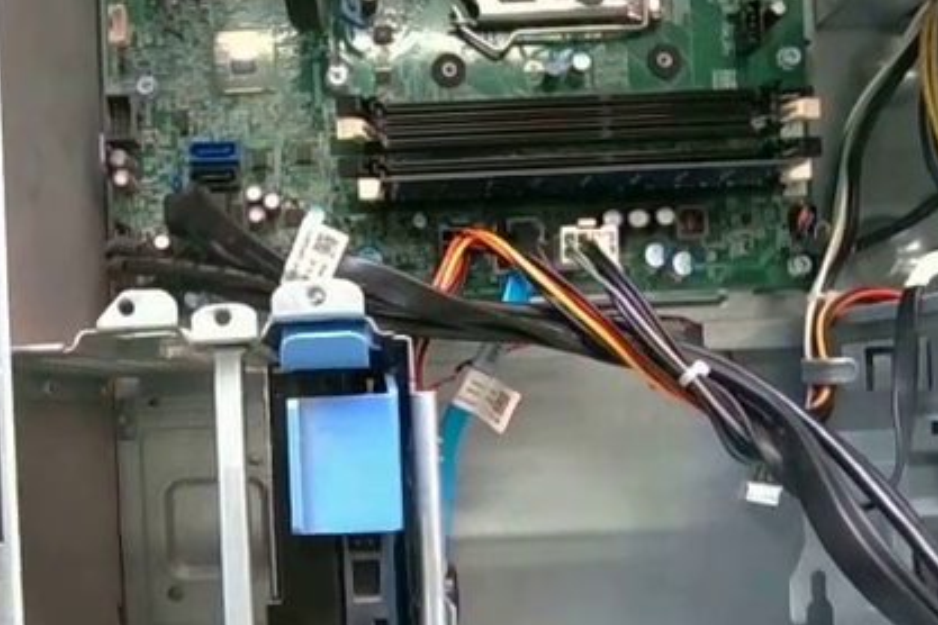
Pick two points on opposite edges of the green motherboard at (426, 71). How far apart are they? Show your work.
Real size: about 24.7 cm
Edge pixels: (104, 71), (808, 71)
Size in pixels = 808 - 104 = 704 px
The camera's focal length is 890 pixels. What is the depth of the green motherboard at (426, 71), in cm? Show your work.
Distance = focal length * real size / size in pixels = 890 * 24.7 / 704 = 31.2 cm
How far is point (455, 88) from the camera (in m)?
0.310
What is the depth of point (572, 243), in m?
0.284
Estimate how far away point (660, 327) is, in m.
0.255
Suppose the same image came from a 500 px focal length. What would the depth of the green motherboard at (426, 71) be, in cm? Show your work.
Distance = focal length * real size / size in pixels = 500 * 24.7 / 704 = 17.5 cm
